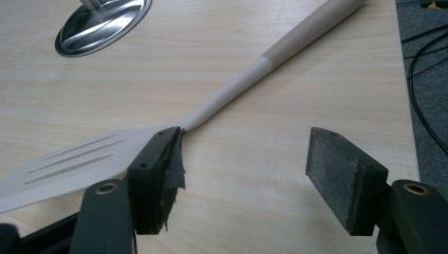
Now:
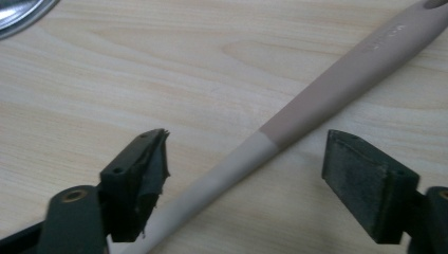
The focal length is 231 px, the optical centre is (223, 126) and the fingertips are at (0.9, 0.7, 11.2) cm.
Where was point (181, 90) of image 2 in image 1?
[210, 55]
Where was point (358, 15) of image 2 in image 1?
out of view
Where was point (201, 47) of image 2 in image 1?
[222, 32]
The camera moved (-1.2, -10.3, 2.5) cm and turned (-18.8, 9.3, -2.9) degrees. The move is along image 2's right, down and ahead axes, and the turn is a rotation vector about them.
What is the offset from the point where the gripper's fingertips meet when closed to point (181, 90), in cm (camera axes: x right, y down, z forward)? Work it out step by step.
Same point in image 1: (210, 55)
Lens distortion: small
With the camera's turn undone = (210, 55) rotated by (18.8, -9.3, 2.9) degrees = (172, -46)
Parallax in y = -46 - 90 = -136 px
Pixels from centre = -46 - 126 = -172 px
Depth = (focal length · move down - pixels from centre · move ahead) / parallax = (231 · (-10.3) - (-172) · 2.5) / (-136) = (-2379.3 - (-430)) / (-136) = -1949.3 / (-136) = 14.3 cm
Right of the camera = (x - centre x) · depth / focal length = (181 - 223) · 14.3 / 231 = -2.6 cm
Down from the camera = (y - centre y) · depth / focal length = (90 - 126) · 14.3 / 231 = -2.2 cm
Offset = (right, down, depth) - fingertips = (-2.6, -2.2, 14.3) - (0.9, 0.7, 11.2) = (-3.5, -2.9, 3.1) cm
Would the fingertips close on that exact spot? no
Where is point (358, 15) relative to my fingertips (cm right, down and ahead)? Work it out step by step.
Same point in image 1: out of view, so can't triangulate
Depth ≈ 14.0 cm
Right of the camera = (x - centre x) · depth / focal length = (358 - 223) · 14.0 / 231 = 8.2 cm
Down from the camera = (y - centre y) · depth / focal length = (15 - 126) · 14.0 / 231 = -6.7 cm
Offset = (right, down, depth) - fingertips = (8.2, -6.7, 14.0) - (0.9, 0.7, 11.2) = (7.3, -7.4, 2.8) cm
Would the fingertips close on that exact spot? no
